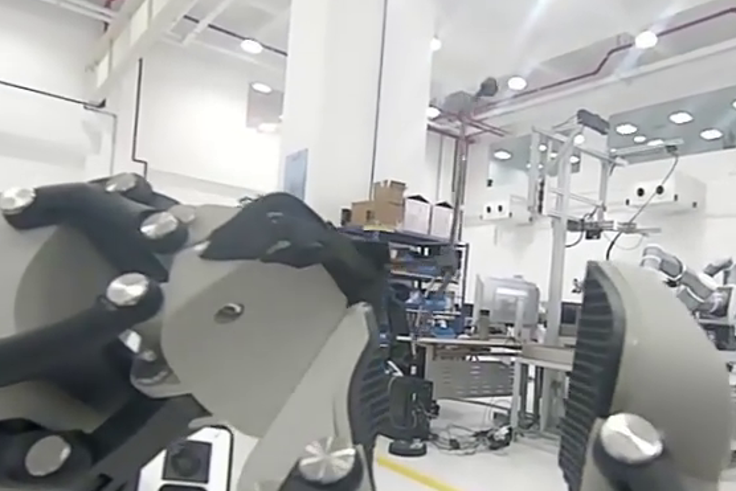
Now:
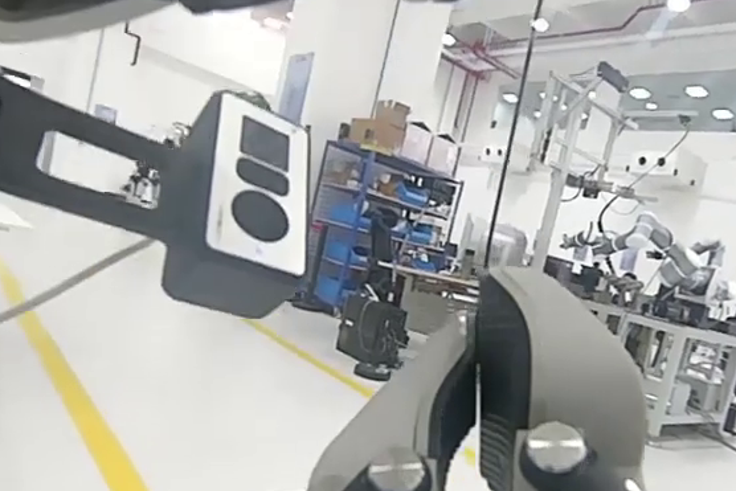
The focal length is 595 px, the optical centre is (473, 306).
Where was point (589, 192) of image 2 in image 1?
[592, 233]
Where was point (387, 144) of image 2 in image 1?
[388, 222]
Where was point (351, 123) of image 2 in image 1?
[351, 208]
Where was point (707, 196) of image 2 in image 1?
[712, 215]
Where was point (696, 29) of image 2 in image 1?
[668, 61]
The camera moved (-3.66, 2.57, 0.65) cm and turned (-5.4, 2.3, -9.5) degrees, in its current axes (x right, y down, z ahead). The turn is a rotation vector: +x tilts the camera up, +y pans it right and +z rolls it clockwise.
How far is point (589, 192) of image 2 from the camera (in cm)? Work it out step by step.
Match in image 1: (592, 233)
Lens distortion: small
Corrected for the turn = (592, 233) rotated by (5.4, -2.3, 9.5) degrees = (584, 195)
Parallax in x = 584 - 589 = -5 px, too small to triangulate
Depth ≈ 486.4 cm
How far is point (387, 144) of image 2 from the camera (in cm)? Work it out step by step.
Match in image 1: (388, 222)
Lens distortion: small
Corrected for the turn = (388, 222) rotated by (5.4, -2.3, 9.5) degrees = (382, 148)
Parallax in x = 382 - 387 = -5 px, too small to triangulate
Depth ≈ 545.5 cm
